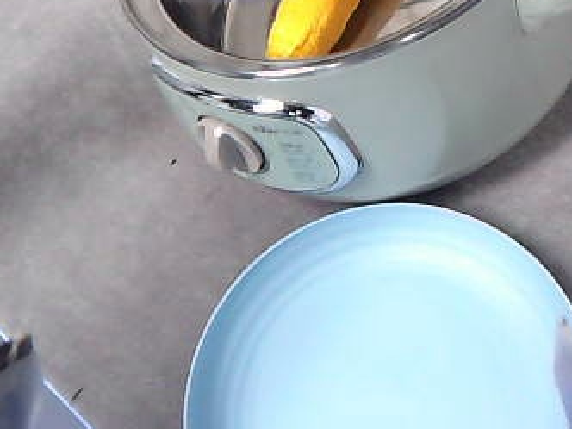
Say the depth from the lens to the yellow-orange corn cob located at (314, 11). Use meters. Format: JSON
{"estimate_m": 0.411}
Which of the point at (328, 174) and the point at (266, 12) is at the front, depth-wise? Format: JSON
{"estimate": "point at (328, 174)"}
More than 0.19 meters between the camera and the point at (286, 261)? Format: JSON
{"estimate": true}
